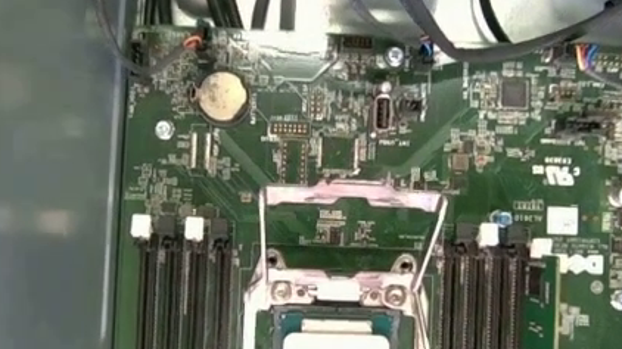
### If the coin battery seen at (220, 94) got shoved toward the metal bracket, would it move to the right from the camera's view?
yes

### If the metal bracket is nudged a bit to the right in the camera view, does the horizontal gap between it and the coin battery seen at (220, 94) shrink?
no

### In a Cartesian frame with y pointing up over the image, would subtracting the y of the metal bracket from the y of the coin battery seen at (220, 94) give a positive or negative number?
positive

